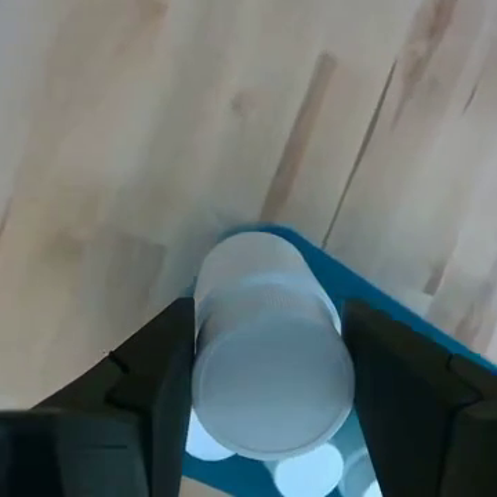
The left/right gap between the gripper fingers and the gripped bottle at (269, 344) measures 3 millimeters left.
